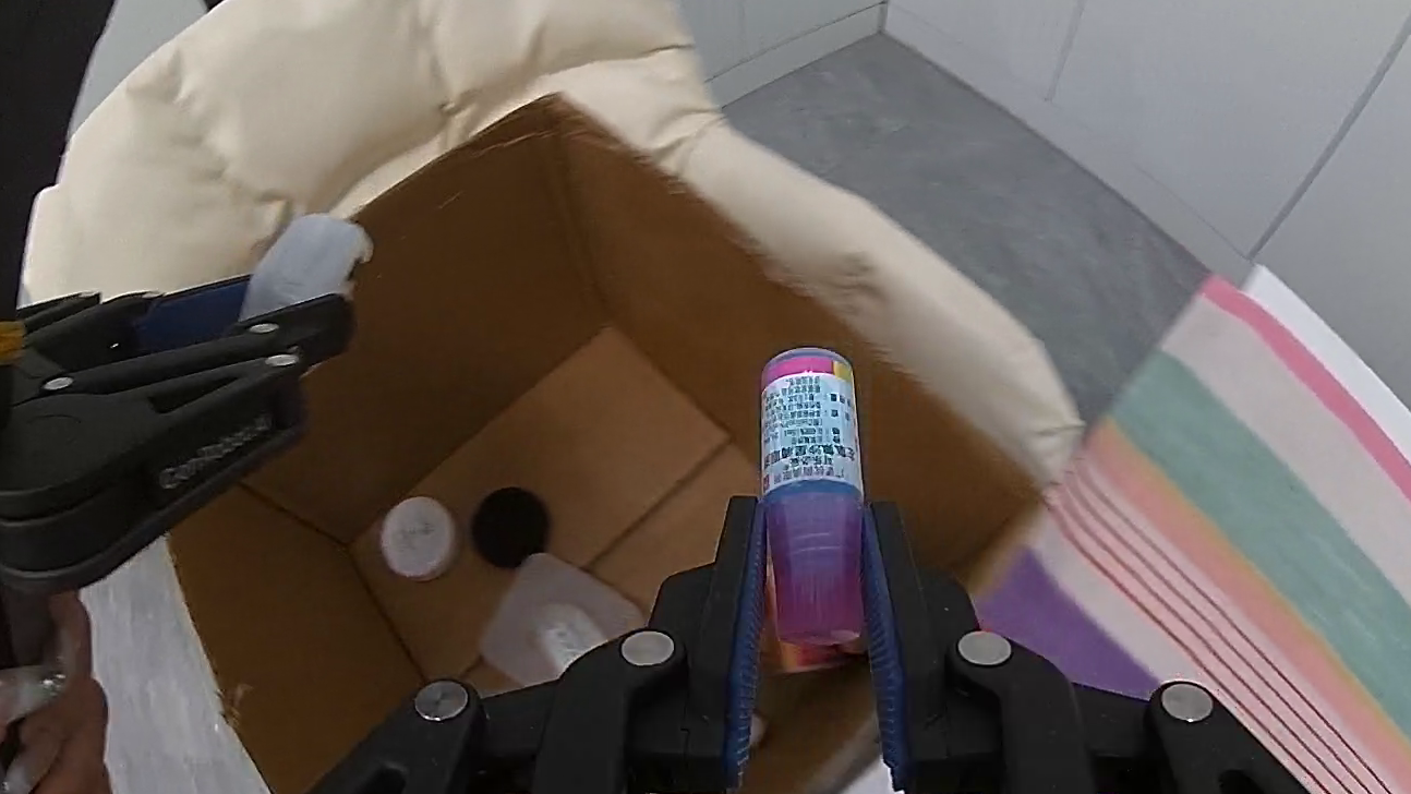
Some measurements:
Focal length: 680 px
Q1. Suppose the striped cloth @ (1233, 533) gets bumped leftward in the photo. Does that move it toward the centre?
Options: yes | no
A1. yes

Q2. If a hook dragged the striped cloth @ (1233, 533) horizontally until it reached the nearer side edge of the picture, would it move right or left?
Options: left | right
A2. right

